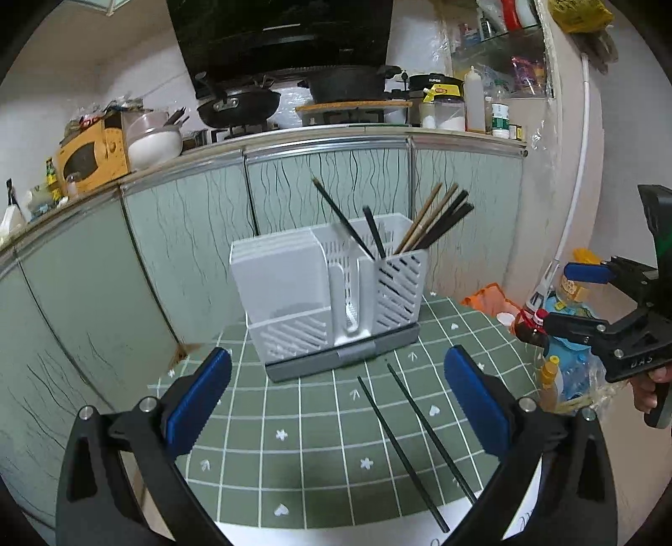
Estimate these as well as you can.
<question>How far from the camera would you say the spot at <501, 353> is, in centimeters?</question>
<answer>34.4 centimeters</answer>
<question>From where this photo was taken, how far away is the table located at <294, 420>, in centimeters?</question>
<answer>29.0 centimeters</answer>
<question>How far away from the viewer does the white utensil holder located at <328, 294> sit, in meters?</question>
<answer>0.304 meters</answer>
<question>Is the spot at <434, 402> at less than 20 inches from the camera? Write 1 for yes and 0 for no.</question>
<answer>1</answer>
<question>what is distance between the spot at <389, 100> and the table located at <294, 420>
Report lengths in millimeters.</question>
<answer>994 millimeters</answer>
